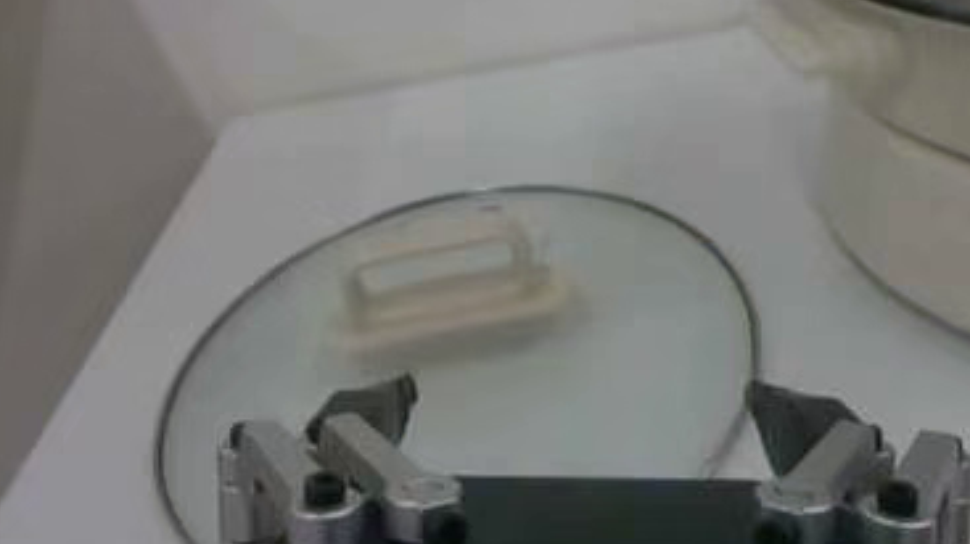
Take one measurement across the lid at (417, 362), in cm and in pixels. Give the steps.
Actual size: about 28.1 cm
Opposite edges: (166, 407), (749, 304)
Size in the image = sqrt((749 - 166)^2 + (407 - 304)^2) = 592 px
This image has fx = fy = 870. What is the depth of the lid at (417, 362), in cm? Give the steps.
Distance from the camera = focal length * actual size / size in the image = 870 * 28.1 / 592 = 41.3 cm
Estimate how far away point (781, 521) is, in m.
0.147
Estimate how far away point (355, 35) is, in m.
0.703
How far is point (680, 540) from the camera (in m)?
0.147
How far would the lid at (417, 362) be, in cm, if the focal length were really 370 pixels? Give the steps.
Distance from the camera = focal length * actual size / size in the image = 370 * 28.1 / 592 = 17.6 cm
